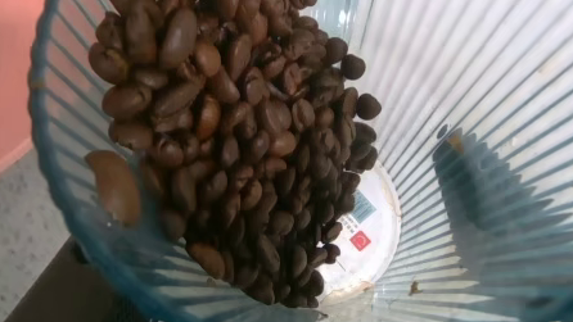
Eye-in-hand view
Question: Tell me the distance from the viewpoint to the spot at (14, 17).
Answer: 13.9 cm

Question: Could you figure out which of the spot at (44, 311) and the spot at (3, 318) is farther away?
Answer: the spot at (3, 318)

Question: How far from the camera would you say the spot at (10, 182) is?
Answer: 18.1 cm

